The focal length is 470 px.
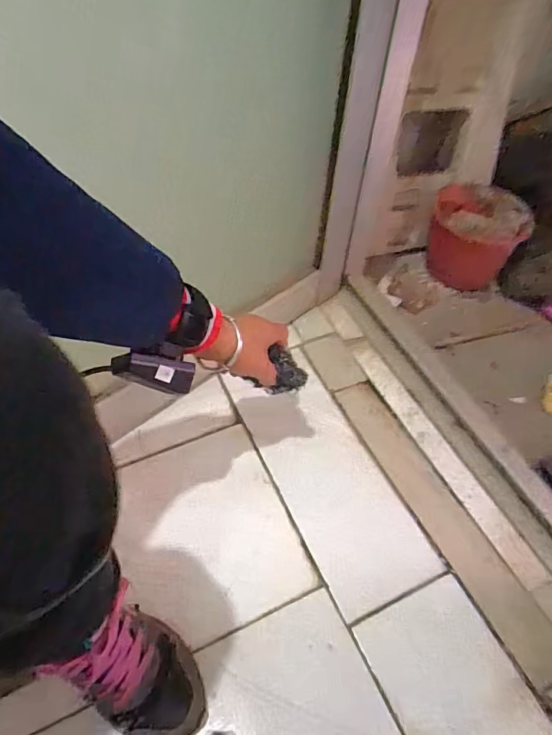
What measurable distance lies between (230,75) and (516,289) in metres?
0.868

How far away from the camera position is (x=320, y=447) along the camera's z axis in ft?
2.147

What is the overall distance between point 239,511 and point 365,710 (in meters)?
0.247

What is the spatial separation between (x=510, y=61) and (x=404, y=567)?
3.482 feet

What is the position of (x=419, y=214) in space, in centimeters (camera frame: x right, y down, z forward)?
(31.6, -33.6, 103.8)

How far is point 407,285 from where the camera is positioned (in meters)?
1.027

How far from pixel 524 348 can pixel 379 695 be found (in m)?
0.716

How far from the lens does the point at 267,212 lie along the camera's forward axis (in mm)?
530

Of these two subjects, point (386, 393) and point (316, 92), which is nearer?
point (316, 92)

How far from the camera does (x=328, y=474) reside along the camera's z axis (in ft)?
2.069

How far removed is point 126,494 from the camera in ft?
1.968

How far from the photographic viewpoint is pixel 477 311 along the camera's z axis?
1.005m

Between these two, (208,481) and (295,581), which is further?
(208,481)

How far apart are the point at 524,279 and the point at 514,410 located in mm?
332

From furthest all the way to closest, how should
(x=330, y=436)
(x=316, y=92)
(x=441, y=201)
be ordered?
(x=441, y=201)
(x=330, y=436)
(x=316, y=92)

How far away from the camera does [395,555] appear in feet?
1.866

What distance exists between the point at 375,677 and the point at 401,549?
0.141 m

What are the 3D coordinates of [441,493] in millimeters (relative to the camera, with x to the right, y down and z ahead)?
(218, 165, 619)

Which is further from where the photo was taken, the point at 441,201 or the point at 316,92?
the point at 441,201

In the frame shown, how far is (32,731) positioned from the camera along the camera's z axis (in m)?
0.459

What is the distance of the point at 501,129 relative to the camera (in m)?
1.157

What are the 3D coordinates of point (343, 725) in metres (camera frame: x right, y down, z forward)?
(0.066, 0.347, 0.458)

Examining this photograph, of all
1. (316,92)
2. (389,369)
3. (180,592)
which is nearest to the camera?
(316,92)
